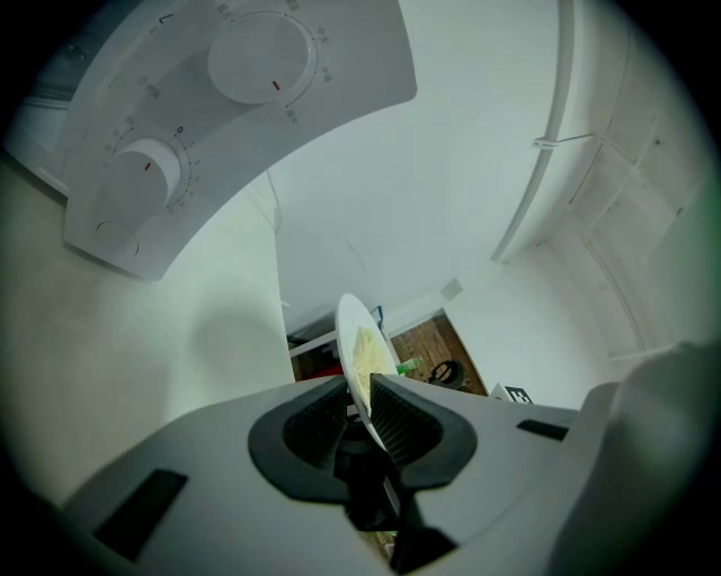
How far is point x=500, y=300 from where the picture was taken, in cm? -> Roughly 155.9 centimetres.
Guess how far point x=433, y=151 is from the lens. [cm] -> Around 48.8 centimetres.
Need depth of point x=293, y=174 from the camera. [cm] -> 42.8 centimetres or so.
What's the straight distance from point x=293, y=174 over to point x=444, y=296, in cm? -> ~178.8 centimetres
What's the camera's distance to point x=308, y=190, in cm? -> Close to 48.9 centimetres.
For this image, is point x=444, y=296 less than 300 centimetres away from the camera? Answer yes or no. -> Yes
